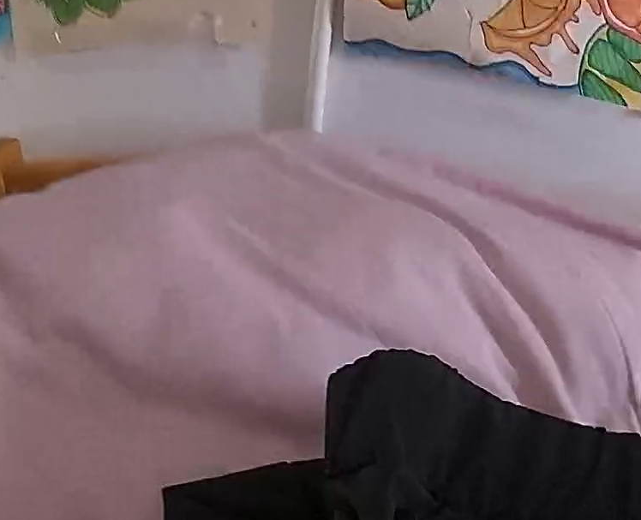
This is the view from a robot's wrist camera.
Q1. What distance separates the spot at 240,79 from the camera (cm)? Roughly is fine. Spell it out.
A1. Forty-four centimetres

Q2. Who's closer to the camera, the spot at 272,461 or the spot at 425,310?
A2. The spot at 272,461

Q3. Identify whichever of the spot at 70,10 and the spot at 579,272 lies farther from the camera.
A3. The spot at 70,10

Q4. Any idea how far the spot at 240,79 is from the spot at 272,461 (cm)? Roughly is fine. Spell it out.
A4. Thirty-five centimetres

